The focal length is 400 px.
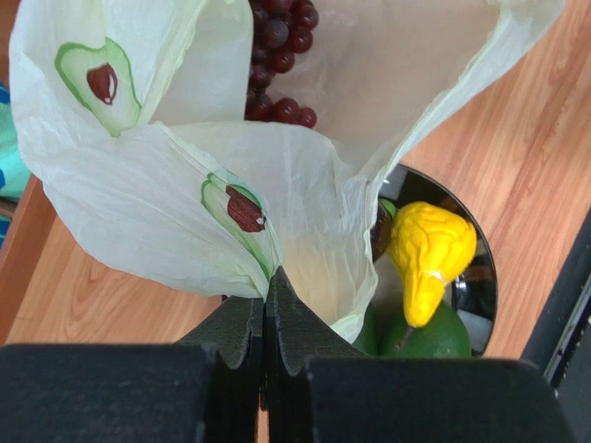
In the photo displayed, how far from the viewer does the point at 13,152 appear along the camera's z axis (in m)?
0.291

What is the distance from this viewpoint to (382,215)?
29.7 centimetres

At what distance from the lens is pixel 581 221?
365 millimetres

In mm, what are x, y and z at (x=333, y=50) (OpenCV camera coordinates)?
(33, -150, 354)

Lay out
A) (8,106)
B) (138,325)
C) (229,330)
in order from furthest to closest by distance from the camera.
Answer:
(138,325), (8,106), (229,330)

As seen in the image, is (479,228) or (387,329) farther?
(479,228)

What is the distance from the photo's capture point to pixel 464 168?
0.360 m

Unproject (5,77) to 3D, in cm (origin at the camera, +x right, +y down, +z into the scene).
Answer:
(-25.4, -12.6, 33.1)

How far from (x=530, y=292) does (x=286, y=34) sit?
302mm

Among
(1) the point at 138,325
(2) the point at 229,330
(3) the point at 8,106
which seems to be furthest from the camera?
(1) the point at 138,325

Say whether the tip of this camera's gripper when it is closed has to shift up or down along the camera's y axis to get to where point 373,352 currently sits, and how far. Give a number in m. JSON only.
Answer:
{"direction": "down", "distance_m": 0.077}

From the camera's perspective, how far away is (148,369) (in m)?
0.031

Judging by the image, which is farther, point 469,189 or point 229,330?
point 469,189

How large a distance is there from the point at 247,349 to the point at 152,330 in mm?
308

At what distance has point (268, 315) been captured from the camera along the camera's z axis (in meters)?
0.096

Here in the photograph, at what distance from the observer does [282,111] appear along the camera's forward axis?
328 millimetres

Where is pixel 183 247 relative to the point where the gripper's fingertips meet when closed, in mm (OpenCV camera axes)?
(-25, -12, -21)

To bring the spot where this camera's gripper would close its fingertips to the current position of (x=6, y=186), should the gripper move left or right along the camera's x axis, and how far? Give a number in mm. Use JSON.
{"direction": "left", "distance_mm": 220}

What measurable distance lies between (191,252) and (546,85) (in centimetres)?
37.0

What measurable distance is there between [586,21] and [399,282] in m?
0.281

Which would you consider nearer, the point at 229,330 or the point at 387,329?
the point at 229,330

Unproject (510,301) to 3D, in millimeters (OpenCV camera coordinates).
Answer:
(188, 70, 362)

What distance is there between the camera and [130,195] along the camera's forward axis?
0.126m

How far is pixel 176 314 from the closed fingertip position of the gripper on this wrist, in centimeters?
22.9

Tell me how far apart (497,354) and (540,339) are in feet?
0.139

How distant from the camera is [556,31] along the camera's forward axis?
0.364 meters

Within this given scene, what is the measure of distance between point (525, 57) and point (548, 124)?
62 millimetres
